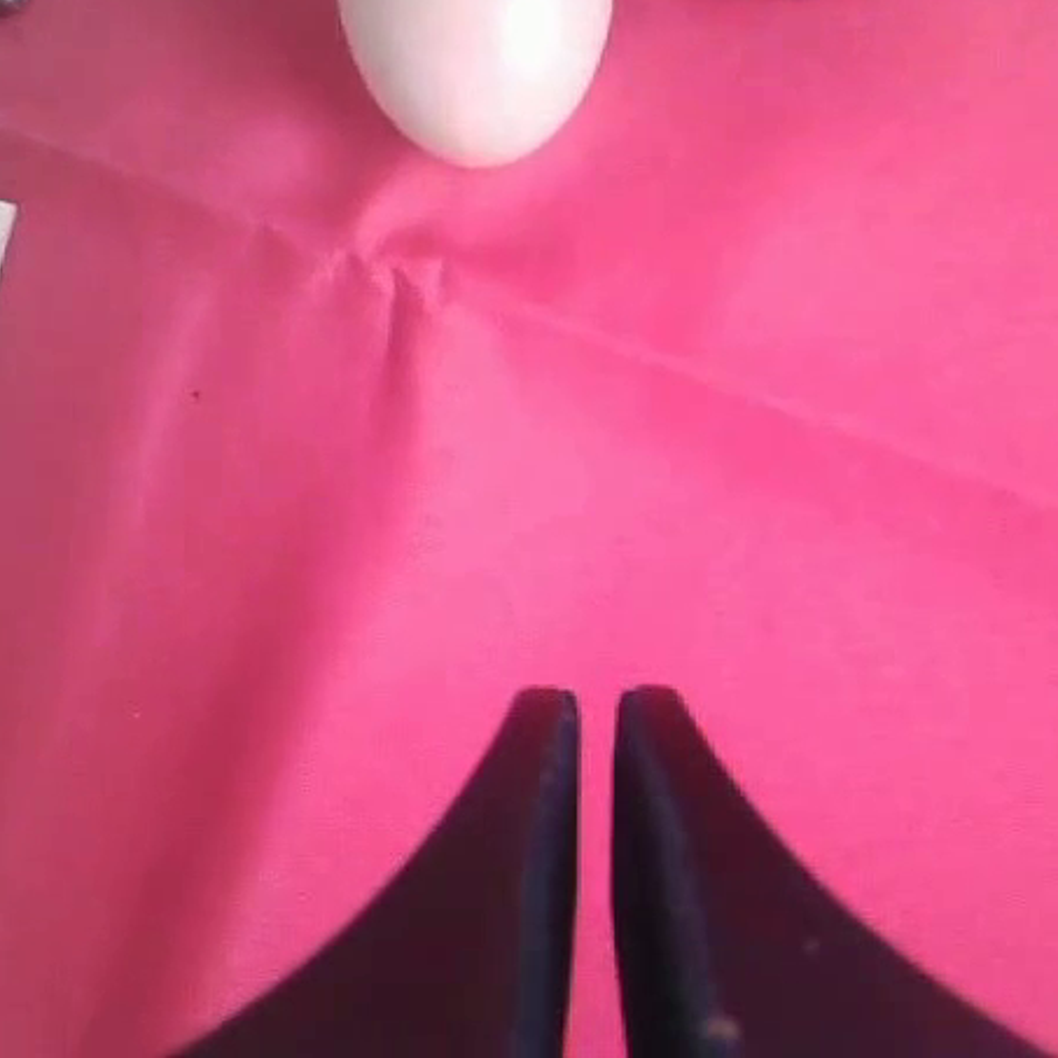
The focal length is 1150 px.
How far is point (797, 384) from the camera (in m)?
0.192
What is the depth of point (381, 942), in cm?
7.3
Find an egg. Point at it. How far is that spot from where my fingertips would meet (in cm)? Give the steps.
Where the fingertips would meet: at (585, 757), depth ~ 12.0 cm
Egg: at (472, 31), depth ~ 16.5 cm
Ahead = object depth - fingertip depth = 16.5 - 12.0 = 4.5 cm
Right of the fingertips ~ -1.6 cm
Down from the fingertips ~ -9.2 cm
Total distance = sqrt(ahead**2 + right**2 + down**2) = sqrt(4.5**2 + (-1.6)**2 + (-9.2)**2) = 10.4 cm
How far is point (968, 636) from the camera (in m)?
0.190
